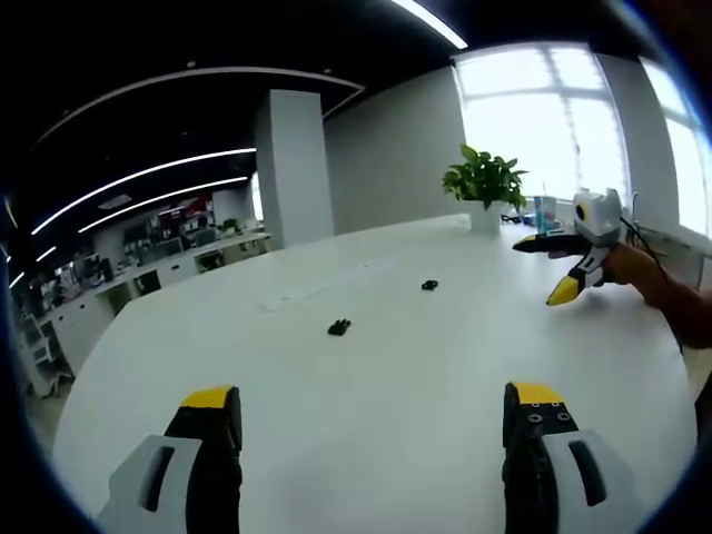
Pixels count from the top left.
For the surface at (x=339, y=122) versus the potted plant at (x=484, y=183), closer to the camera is the potted plant at (x=484, y=183).
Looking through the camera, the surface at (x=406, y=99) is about 2.27 m away.
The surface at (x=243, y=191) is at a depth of 4.81 m.
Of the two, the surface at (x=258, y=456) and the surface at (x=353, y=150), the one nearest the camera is the surface at (x=258, y=456).
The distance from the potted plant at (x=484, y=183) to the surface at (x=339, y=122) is 3.33 m.
